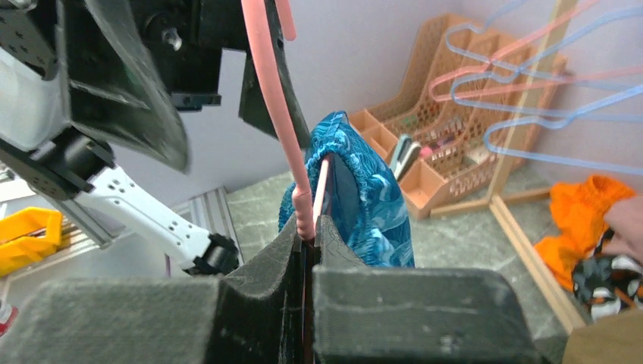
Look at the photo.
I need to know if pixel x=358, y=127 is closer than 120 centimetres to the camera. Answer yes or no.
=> Yes
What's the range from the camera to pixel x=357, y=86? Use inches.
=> About 33.4 inches from the camera.
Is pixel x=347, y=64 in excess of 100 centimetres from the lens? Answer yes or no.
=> No
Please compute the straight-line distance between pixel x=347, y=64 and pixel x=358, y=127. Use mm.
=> 176 millimetres or so.
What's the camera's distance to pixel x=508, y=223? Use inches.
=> Somewhere near 26.0 inches.
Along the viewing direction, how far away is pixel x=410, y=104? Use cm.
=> It's 95.1 centimetres away.
